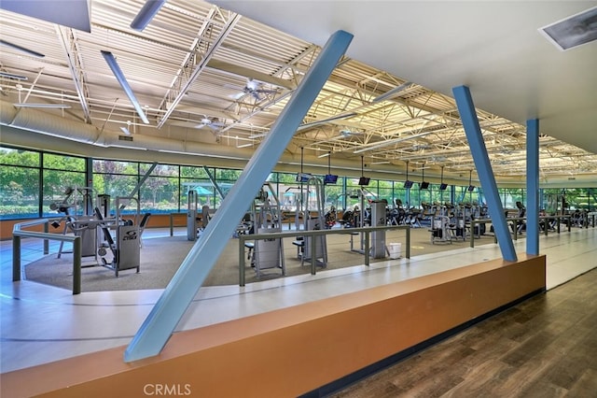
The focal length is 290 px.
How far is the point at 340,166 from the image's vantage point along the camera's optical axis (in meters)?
15.7

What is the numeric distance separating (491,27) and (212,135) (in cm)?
1182

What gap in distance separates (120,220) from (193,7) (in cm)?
372

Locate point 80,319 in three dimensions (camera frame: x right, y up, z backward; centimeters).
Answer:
(-206, -114, -271)

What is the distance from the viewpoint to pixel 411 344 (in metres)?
2.59

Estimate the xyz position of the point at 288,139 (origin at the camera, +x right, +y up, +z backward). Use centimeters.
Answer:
(-7, 42, -205)

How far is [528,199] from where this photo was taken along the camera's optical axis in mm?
4691

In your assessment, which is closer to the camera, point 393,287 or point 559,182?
point 393,287

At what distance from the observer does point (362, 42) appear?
2.46m

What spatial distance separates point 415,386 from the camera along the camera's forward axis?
7.14 feet

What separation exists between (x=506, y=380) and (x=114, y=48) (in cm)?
727

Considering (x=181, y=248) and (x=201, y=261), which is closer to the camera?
(x=201, y=261)

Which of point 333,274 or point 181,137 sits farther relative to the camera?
point 181,137

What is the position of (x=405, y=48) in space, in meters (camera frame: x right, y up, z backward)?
(0.95, 1.33, -2.54)

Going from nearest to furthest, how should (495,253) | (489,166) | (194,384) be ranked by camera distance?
(194,384)
(489,166)
(495,253)

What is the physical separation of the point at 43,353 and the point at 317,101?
7666mm

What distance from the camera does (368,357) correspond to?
2.28m

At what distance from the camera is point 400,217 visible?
1341 cm

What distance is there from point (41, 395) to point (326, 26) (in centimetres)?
271

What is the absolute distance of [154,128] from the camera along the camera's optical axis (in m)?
11.5

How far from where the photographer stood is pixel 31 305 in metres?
3.03

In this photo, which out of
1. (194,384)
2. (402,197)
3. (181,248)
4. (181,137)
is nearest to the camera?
(194,384)

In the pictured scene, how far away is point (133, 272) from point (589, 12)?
20.5ft
